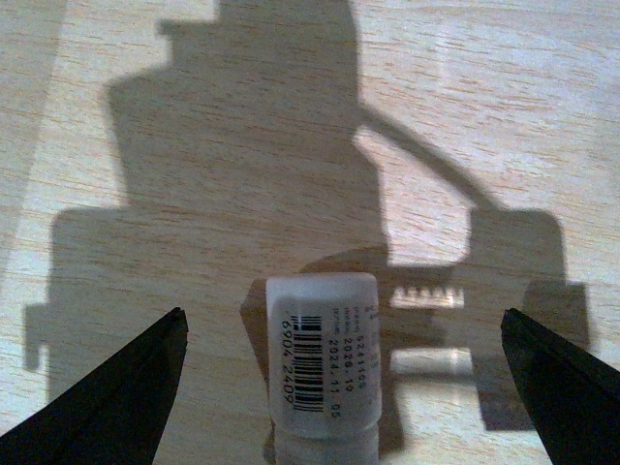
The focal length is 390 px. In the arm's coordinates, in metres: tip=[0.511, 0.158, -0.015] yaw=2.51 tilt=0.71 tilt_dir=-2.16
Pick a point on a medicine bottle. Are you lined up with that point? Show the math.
Medicine bottle: at (322, 363)
Going straight down, the gripper lands at: (340, 323)
Error right in the image ≈ -0.004 m
Error up in the image ≈ -0.009 m
Image right, in the arm's axes = (cos(yaw), sin(yaw)) = (cos(2.51), sin(2.51)) = (-0.807, 0.590)
Image up, in the arm's axes = (-sin(yaw), cos(yaw)) = (-0.590, -0.807)
Move = error right * image right + error up * image up = -0.004 * (-0.807, 0.590) + (-0.009) * (-0.590, -0.807) = (0.009, 0.005) m
Goal = tip + move = (0.511, 0.158) + (0.009, 0.005) = (0.520, 0.163) m
Length of the move = sqrt(0.009^2 + 0.005^2) = 0.010 m
Lined up (within 0.02 m)? 0.010 < 0.02, so yes
